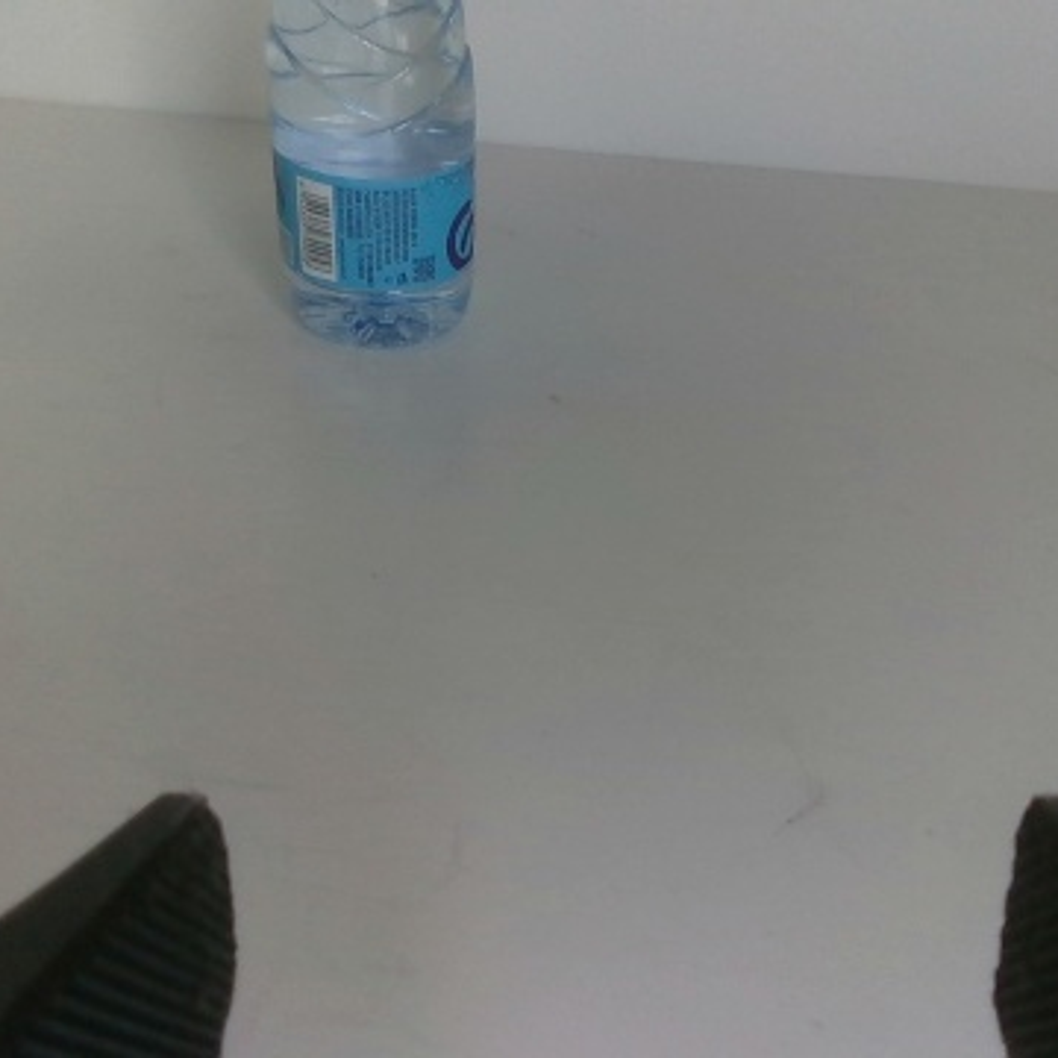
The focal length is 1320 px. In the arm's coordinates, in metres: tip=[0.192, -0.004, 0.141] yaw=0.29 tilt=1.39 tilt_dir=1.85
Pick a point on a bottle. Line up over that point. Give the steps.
Bottle: at (368, 57)
Where the gripper would land: below the image
Gap right in the image ≈ -0.063 m
Gap up in the image ≈ 0.335 m
Image right, in the arm's axes = (cos(yaw), sin(yaw)) = (cos(0.29), sin(0.29)) = (0.958, 0.286)
Image up, in the arm's axes = (-sin(yaw), cos(yaw)) = (-0.286, 0.958)
Move = gap right × image right + gap up × image up = -0.063 × (0.958, 0.286) + 0.335 × (-0.286, 0.958) = (-0.156, 0.303) m
Goal = tip + move = (0.192, -0.004) + (-0.156, 0.303) = (0.036, 0.299) m
Distance to move = √((-0.156)² + 0.303²) = 0.341 m
Lined up before the move (within 0.02 m)? 0.341 ≥ 0.02, so no
